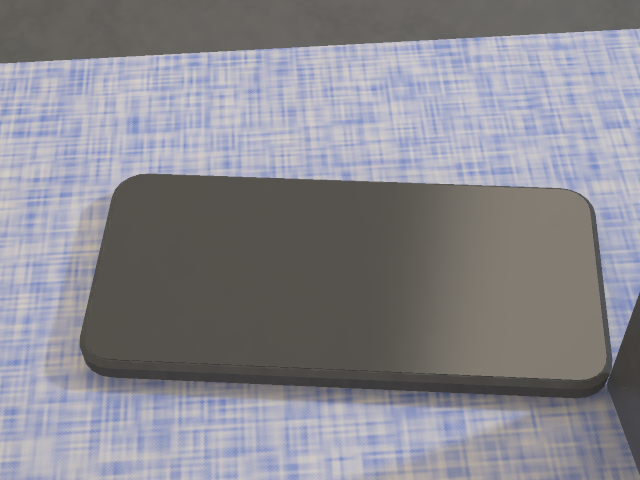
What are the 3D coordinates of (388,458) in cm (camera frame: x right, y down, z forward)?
(1.9, 6.0, 31.0)

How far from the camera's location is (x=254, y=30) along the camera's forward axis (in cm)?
135.8

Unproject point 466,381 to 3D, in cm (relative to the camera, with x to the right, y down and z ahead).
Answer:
(4.1, 4.0, 31.6)

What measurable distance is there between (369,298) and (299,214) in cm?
3.9

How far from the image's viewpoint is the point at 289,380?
1.052 ft

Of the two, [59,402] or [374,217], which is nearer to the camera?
[59,402]

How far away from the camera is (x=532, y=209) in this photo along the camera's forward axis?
0.353 m

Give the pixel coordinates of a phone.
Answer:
[350,286]

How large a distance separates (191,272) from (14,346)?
0.186 feet

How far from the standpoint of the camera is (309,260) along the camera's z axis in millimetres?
342

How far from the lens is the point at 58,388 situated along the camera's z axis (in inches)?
12.80

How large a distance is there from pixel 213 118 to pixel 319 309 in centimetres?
9.5

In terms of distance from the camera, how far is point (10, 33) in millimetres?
1362

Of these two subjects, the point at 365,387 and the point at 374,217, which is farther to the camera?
the point at 374,217

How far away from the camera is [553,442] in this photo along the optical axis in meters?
0.312

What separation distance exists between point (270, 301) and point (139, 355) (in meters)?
0.041

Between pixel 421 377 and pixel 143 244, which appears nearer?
pixel 421 377

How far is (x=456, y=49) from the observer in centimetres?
41.1
